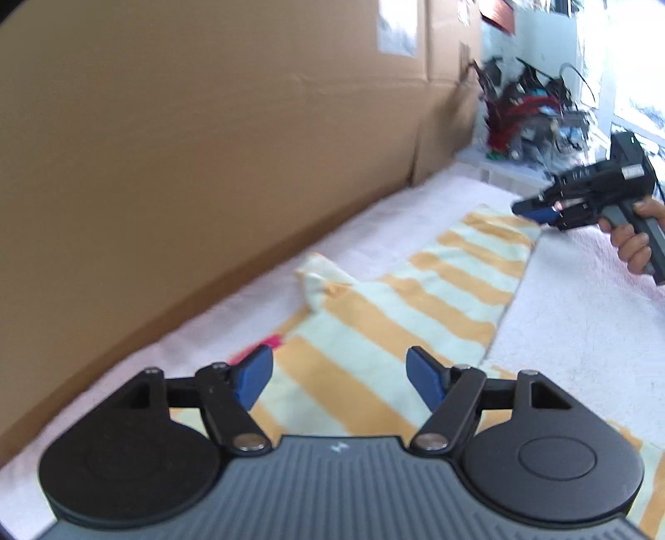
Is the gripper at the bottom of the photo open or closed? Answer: The gripper is open, with its two fingers apart.
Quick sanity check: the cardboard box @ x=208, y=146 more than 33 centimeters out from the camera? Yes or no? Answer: No.
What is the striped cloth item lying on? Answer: A pale, whitish fabric surface
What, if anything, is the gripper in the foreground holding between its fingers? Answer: The foreground gripper isn't holding anything between its fingers.
